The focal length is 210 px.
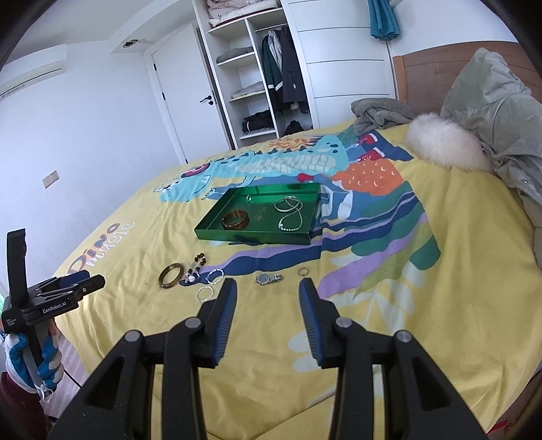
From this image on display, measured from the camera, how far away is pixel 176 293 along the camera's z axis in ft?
1.345

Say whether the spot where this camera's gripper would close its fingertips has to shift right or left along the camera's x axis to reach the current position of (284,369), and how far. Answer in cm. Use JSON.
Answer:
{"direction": "right", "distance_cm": 2.1}

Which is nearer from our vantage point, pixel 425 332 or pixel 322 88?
pixel 425 332

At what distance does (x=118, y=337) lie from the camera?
12.68 inches

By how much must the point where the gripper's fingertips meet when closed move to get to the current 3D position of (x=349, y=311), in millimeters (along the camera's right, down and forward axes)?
(121, 89, 148)

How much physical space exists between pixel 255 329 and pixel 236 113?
1917 mm

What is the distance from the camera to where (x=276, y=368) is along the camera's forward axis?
0.793 feet

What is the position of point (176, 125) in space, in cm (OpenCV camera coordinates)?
(-119.0, -133.8, 229.8)

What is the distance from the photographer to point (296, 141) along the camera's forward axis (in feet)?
3.554

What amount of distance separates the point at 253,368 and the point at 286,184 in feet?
1.626

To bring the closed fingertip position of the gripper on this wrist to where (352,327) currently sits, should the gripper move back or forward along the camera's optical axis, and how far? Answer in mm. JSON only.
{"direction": "back", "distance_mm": 57}

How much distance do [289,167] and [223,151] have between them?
175.7 centimetres

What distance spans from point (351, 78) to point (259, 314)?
170.1 centimetres

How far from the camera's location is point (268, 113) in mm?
1677

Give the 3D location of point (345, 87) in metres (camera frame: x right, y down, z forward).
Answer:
(0.598, -1.092, 1.264)

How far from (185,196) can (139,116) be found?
6.575 ft

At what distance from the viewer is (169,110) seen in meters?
2.182

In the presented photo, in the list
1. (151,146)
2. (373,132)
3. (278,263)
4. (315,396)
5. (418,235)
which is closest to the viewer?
(315,396)

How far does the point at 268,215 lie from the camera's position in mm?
556

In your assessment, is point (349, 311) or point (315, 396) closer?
point (315, 396)

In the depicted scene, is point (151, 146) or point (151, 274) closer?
point (151, 274)

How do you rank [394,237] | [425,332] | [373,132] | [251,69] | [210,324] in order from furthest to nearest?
[251,69] > [373,132] > [394,237] > [425,332] > [210,324]

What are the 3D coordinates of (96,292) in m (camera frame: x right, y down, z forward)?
(-0.504, 0.189, 0.435)

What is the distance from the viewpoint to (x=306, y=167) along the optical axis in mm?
724

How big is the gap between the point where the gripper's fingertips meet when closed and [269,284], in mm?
256

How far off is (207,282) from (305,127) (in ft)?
6.006
